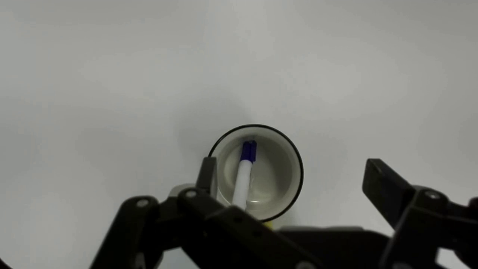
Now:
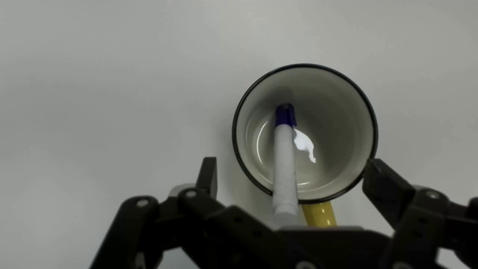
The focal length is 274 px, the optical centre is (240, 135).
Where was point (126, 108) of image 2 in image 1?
[128, 134]
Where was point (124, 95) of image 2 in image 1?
[127, 124]
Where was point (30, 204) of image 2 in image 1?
[52, 207]
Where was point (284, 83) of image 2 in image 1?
[246, 133]
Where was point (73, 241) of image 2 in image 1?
[86, 236]
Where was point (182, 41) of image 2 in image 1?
[174, 82]
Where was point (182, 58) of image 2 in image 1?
[173, 96]
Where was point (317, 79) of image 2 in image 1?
[268, 133]
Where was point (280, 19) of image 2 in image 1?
[252, 69]
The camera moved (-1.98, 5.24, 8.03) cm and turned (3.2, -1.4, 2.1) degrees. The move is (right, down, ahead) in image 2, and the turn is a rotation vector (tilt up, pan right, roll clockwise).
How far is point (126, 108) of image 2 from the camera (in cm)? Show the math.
Same point in image 1: (128, 134)
Lens distortion: small
Corrected for the turn = (128, 134) rotated by (-3.2, 1.4, -2.1) degrees = (136, 153)
Parallax in y = 153 - 108 = 45 px
Pixels from centre = 153 - 135 = 18 px
Depth = (focal length × move down - pixels from centre × move ahead) / parallax = (274 × 5.24 - 18 × 8.03) / 45 = (1435.76 - 144.54) / 45 = 1291.22 / 45 = 28.7 cm
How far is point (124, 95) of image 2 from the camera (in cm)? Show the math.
Same point in image 1: (127, 124)
Lens distortion: small
Corrected for the turn = (127, 124) rotated by (-3.2, 1.4, -2.1) degrees = (135, 143)
Parallax in y = 143 - 95 = 48 px
Pixels from centre = 143 - 135 = 8 px
Depth = (focal length × move down - pixels from centre × move ahead) / parallax = (274 × 5.24 - 8 × 8.03) / 48 = (1435.76 - 64.24) / 48 = 1371.52 / 48 = 28.6 cm
